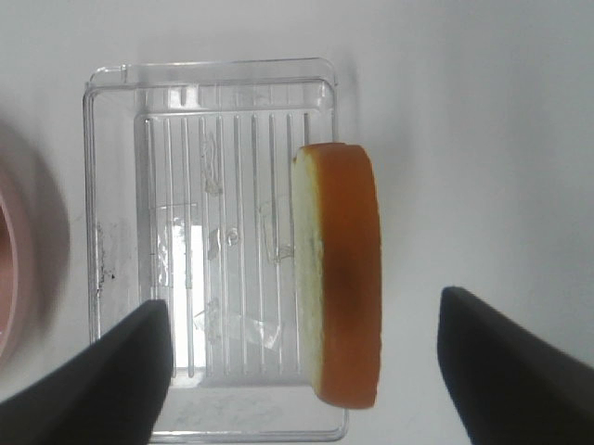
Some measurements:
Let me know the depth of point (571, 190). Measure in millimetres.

Close to 274 millimetres.

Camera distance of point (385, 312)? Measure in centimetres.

The camera is 28.1 centimetres from point (385, 312).

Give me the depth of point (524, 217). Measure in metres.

Around 0.275 metres.

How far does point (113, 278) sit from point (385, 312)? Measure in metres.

Approximately 0.159 metres.

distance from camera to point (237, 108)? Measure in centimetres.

Depth: 28.4 centimetres.

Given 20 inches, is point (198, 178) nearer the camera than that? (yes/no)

Yes.

